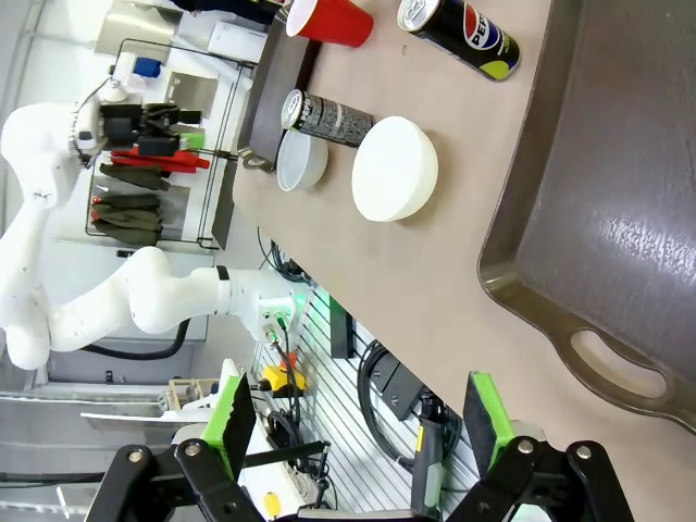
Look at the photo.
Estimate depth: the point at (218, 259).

4.57 m

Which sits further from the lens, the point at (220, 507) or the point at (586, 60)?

the point at (586, 60)

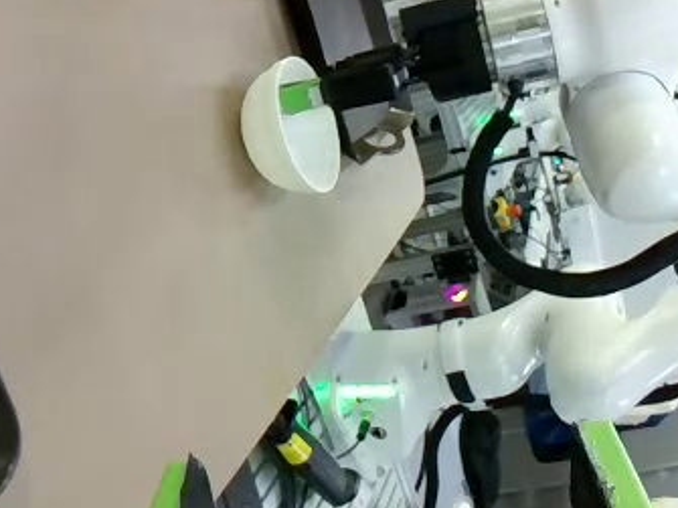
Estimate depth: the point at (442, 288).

3.35 m

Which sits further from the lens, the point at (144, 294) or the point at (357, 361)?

the point at (357, 361)

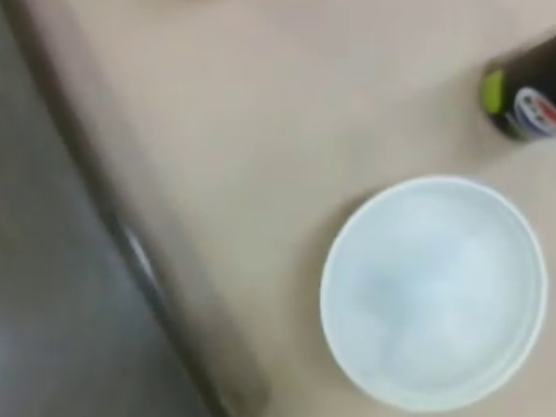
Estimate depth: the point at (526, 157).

0.31 m

